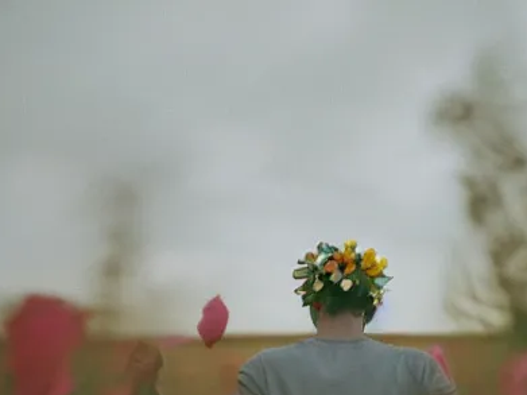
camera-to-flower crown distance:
3.5 m
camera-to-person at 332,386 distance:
3.4 m
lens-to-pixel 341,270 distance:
3.5 m
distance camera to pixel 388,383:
3.4 m
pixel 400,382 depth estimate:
3.4 m
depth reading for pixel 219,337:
3.6 m
